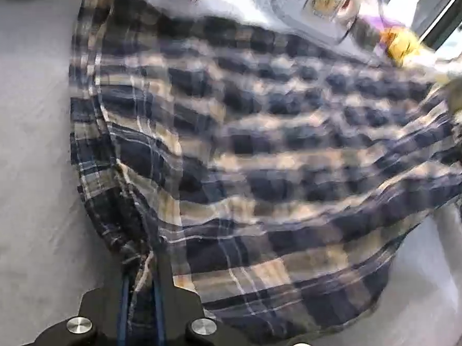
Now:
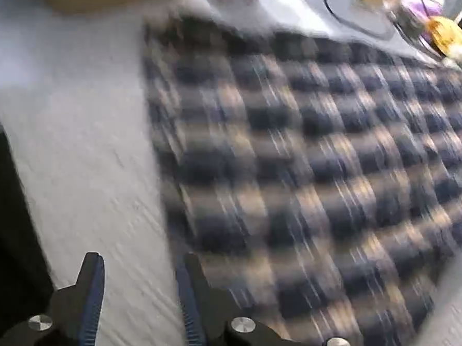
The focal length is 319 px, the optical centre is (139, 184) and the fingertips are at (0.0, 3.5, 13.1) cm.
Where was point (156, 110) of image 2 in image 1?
[77, 78]
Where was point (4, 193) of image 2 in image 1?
out of view
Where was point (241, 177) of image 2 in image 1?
[157, 140]
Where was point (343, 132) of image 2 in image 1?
[269, 112]
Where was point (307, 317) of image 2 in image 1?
[224, 271]
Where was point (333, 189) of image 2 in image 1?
[253, 159]
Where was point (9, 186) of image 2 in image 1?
out of view
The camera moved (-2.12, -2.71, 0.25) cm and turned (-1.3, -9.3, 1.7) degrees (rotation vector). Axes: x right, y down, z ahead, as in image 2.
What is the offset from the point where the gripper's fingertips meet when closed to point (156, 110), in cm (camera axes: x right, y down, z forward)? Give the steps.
Same point in image 1: (77, 78)
Lens distortion: too large to triangulate
Depth by eye ≈ 21.4 cm
Right of the camera = (x − centre x) × depth / focal length = (156 − 139) × 21.4 / 319 = 1.1 cm
Down from the camera = (y − centre y) × depth / focal length = (110 − 184) × 21.4 / 319 = -5.0 cm
From the fingertips = (right, down, depth) − fingertips = (1.1, -5.0, 21.4) − (0.0, 3.5, 13.1) = (1.1, -8.5, 8.3) cm
Would the fingertips close on that exact spot? no
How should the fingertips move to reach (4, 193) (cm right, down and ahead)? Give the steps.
Same point in image 1: out of view, so can't triangulate
Depth by eye ≈ 16.9 cm
Right of the camera ≈ -7.6 cm
Down from the camera ≈ 0.5 cm
From the fingertips = (right, down, depth) − fingertips = (-7.6, 0.5, 16.9) − (0.0, 3.5, 13.1) = (-7.6, -3.0, 3.8) cm
Would the fingertips close on that exact spot? no
